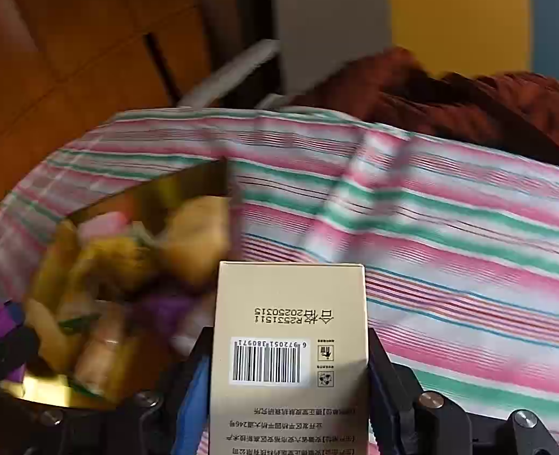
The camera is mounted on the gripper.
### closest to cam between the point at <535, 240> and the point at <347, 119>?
point at <535, 240>

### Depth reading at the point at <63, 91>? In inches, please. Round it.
33

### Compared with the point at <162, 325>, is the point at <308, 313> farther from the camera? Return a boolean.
false

